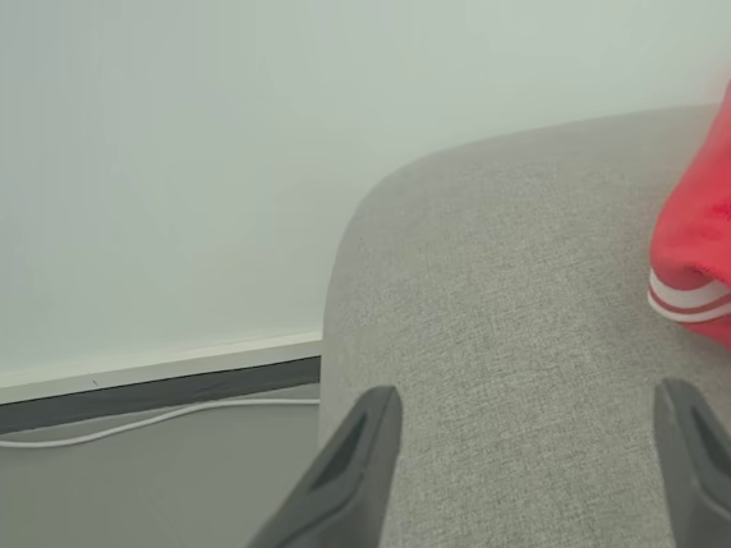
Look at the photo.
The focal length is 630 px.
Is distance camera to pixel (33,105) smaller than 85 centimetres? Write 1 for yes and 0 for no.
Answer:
1
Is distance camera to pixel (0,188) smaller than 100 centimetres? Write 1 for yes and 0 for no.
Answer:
1
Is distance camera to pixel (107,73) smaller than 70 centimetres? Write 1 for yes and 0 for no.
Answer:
1
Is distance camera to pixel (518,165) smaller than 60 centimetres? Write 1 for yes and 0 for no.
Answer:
1
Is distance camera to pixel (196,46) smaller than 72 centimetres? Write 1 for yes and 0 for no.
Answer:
1
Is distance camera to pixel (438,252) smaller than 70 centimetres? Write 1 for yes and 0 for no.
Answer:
1
